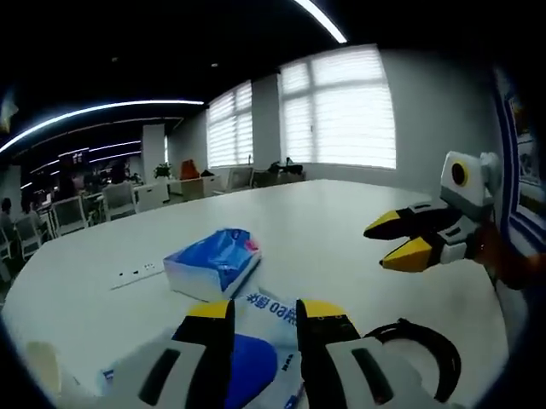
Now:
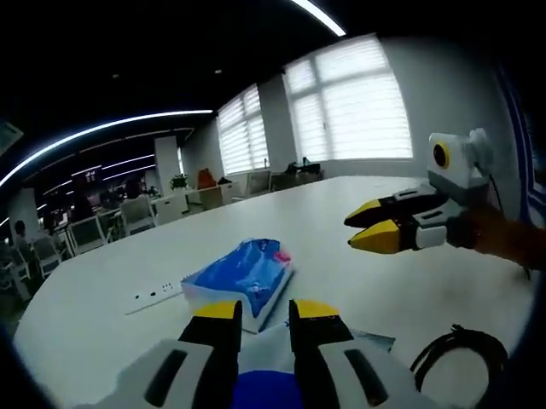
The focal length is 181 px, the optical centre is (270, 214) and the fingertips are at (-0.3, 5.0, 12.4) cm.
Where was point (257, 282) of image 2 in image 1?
[227, 263]
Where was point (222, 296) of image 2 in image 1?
[198, 274]
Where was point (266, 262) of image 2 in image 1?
[237, 249]
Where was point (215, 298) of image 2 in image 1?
[192, 273]
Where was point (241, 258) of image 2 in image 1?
[216, 243]
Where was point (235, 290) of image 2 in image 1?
[209, 267]
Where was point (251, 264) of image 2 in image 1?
[223, 248]
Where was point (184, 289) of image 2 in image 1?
[166, 267]
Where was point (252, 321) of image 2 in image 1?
[219, 294]
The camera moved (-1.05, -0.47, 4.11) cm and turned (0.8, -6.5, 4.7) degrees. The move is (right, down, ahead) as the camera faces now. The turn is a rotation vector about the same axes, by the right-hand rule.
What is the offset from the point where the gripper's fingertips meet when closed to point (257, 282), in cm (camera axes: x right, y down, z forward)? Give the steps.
In image 1: (227, 263)
Lens distortion: too large to triangulate
Estimated depth: about 18.6 cm
Right of the camera: about -1.4 cm
Down from the camera: about 7.4 cm
Offset = (right, down, depth) - fingertips = (-1.4, 7.4, 18.6) - (-0.3, 5.0, 12.4) = (-1.1, 2.4, 6.2) cm
Is that point where the fingertips would close? no
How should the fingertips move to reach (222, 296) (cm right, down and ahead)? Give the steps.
In image 1: (198, 274)
Lens distortion: too large to triangulate
Estimated depth: about 17.8 cm
Right of the camera: about -5.3 cm
Down from the camera: about 9.0 cm
Offset = (right, down, depth) - fingertips = (-5.3, 9.0, 17.8) - (-0.3, 5.0, 12.4) = (-5.0, 4.0, 5.4) cm
Is that point where the fingertips would close? no
